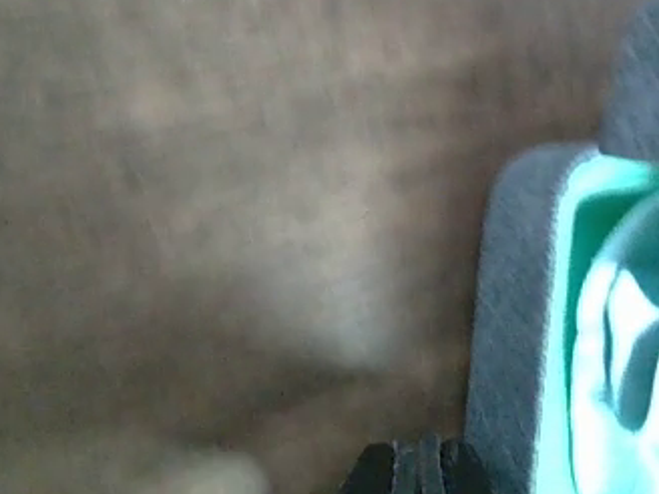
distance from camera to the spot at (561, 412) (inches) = 4.0
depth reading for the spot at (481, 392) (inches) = 3.9
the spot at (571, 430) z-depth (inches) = 4.0
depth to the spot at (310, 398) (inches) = 3.7
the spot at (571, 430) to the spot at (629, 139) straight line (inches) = 1.6
